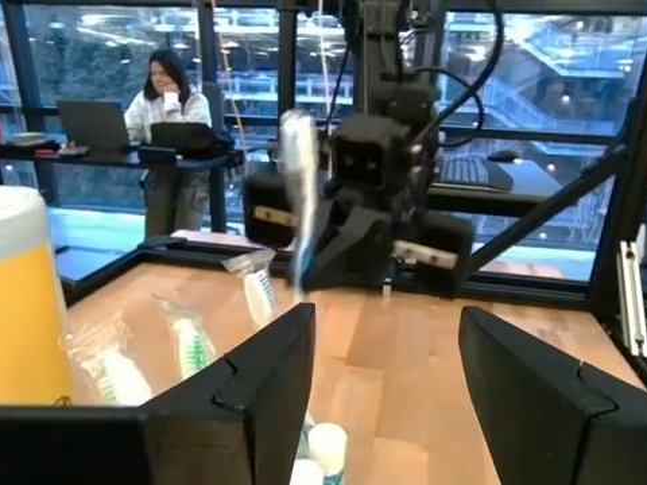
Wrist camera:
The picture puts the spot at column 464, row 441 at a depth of 38 cm.
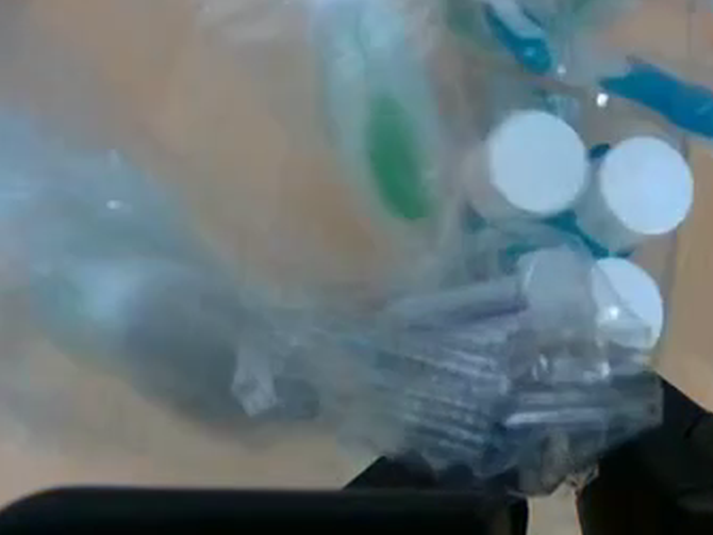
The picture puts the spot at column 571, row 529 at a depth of 23 cm.
